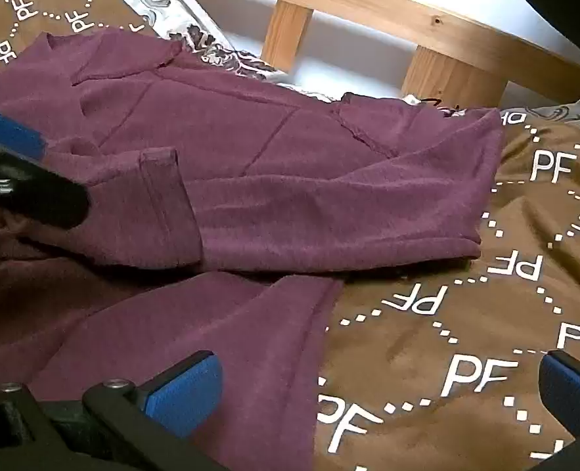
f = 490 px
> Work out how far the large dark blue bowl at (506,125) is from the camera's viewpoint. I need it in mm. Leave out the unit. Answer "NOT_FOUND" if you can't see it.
NOT_FOUND
> Which is farther away in this picture, the spot at pixel (234,131) or the spot at pixel (466,468)?
spot at pixel (234,131)
> Which is the more faraway one, the spot at pixel (5,170) or the brown blanket at (573,244)? Answer "NOT_FOUND" if you can't see it.
brown blanket at (573,244)
